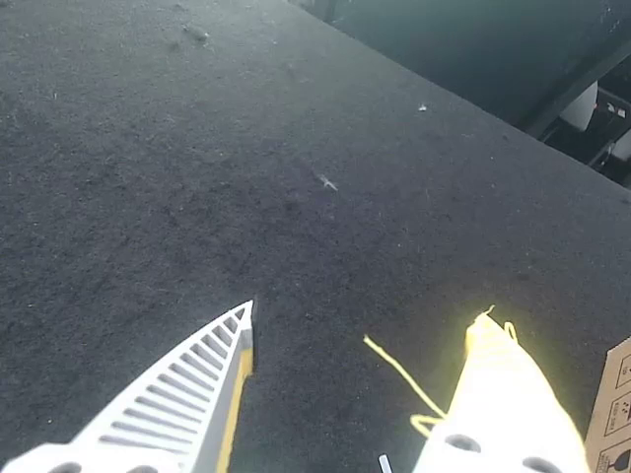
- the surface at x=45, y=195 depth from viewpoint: 23.5 cm
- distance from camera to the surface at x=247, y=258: 24.0 cm
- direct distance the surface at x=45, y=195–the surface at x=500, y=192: 29.4 cm
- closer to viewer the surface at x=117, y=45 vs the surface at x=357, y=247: the surface at x=357, y=247
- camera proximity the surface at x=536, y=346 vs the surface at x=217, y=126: the surface at x=536, y=346
